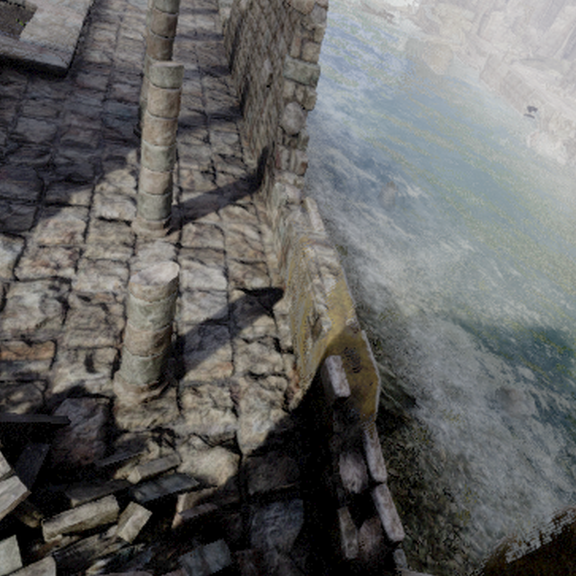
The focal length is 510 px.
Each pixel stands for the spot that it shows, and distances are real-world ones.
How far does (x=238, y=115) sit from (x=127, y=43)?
5.06 metres

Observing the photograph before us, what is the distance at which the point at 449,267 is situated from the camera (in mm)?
18517

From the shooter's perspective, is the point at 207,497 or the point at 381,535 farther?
the point at 207,497

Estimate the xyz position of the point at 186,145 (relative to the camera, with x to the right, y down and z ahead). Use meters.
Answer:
(-2.45, -3.59, 12.90)

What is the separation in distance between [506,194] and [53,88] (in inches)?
833

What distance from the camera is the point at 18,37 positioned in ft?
50.8

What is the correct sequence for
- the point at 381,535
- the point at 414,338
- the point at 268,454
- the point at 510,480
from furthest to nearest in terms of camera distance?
the point at 414,338 > the point at 510,480 > the point at 268,454 > the point at 381,535

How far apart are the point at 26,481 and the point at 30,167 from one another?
670cm

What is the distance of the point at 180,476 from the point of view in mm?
6904

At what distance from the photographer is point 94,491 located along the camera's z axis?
6.44m

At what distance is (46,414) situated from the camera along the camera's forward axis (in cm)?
696

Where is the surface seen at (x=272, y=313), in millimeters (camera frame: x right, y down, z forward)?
(-233, 435, 9449)

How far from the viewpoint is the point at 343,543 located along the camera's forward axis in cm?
623

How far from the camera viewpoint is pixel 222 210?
37.3 feet

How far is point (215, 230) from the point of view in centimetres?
1077

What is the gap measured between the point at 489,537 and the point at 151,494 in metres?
7.35

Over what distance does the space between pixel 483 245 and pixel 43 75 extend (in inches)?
649

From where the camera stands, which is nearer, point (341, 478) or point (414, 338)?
point (341, 478)

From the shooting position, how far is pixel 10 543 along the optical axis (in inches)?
221

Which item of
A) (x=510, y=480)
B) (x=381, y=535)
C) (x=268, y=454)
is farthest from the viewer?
(x=510, y=480)

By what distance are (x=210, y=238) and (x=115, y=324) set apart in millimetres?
2835

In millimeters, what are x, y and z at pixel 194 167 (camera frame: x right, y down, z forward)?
(-2141, -2893, 12285)
